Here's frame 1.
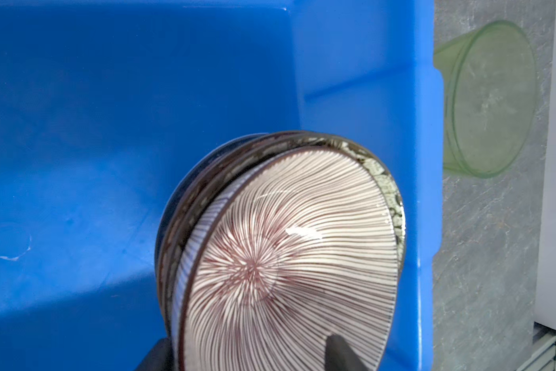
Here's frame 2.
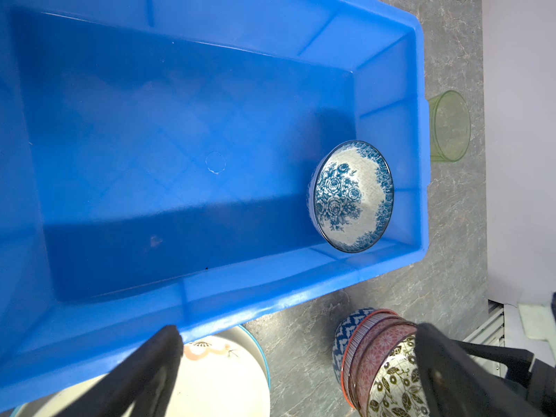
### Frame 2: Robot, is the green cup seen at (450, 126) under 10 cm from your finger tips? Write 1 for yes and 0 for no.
0

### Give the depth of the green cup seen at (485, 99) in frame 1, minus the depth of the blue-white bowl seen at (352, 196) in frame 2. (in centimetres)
-15.8 cm.

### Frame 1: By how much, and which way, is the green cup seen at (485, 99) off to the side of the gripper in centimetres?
13.9 cm to the right.

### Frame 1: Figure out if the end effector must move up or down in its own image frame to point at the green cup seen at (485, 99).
Up.

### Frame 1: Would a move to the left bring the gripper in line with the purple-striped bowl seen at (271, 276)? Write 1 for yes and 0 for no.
0

